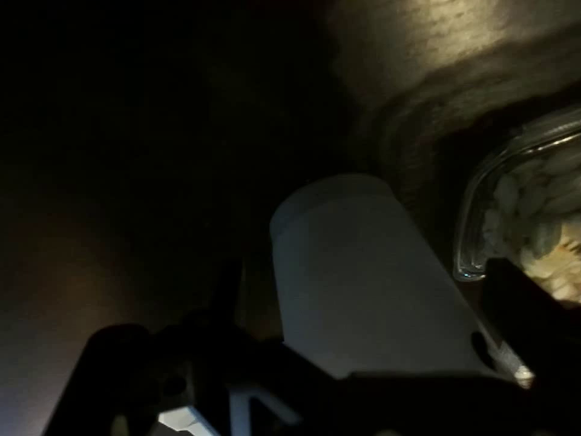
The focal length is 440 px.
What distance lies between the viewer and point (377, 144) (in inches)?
7.17

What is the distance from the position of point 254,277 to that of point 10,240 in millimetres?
116

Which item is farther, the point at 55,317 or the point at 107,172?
the point at 55,317

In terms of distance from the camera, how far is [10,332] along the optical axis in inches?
8.96

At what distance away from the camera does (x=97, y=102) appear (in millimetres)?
137

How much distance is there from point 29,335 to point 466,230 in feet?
0.784

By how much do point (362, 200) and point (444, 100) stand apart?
0.049 meters

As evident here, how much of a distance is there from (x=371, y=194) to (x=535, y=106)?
78 millimetres

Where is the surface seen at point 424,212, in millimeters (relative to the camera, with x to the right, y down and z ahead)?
(69, -3, 231)

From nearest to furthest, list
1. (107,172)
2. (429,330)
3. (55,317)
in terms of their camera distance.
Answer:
(429,330) < (107,172) < (55,317)

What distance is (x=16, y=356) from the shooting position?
0.250 m

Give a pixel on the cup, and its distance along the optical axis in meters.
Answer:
[359,284], 0.149 meters

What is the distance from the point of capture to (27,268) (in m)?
0.191

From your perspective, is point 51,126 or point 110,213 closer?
point 51,126

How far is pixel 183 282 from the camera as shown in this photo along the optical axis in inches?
9.04

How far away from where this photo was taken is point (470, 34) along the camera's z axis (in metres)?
0.151

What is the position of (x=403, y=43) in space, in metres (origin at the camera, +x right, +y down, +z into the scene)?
(0.037, -0.057, 0.147)

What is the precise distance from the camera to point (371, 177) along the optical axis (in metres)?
0.194
